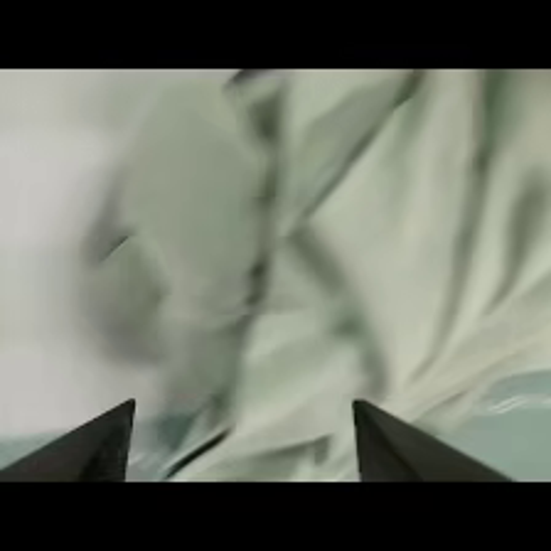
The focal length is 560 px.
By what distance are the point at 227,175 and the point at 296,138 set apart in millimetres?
37

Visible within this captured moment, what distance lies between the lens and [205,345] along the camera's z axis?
27.8 centimetres

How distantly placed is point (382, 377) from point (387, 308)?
0.039 m

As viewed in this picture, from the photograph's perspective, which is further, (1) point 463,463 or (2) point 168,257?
(2) point 168,257

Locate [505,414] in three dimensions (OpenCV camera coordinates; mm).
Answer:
(162, 66, 344)

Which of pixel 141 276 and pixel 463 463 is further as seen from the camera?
pixel 141 276

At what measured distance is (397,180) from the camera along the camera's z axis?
0.909 ft

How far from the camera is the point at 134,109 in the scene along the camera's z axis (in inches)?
9.32

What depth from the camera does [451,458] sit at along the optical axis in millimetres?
144

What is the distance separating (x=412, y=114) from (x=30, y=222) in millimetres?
183

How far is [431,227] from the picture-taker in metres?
0.289

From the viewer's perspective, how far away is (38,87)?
22.4cm

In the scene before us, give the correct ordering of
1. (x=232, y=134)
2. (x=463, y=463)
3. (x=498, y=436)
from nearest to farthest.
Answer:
(x=463, y=463) < (x=232, y=134) < (x=498, y=436)

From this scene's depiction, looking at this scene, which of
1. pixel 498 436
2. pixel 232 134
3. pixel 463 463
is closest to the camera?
pixel 463 463

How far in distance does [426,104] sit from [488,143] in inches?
1.59

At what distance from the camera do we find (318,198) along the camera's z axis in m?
0.269

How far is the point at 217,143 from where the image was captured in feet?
0.819

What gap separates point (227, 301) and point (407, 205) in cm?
10.1

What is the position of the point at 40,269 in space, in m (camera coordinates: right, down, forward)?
(-0.087, -0.016, 0.247)

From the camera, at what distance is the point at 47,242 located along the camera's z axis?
24.4 cm

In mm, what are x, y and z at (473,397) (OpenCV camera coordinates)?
(138, 54, 332)

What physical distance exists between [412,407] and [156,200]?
0.600 feet

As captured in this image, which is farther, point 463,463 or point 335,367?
point 335,367
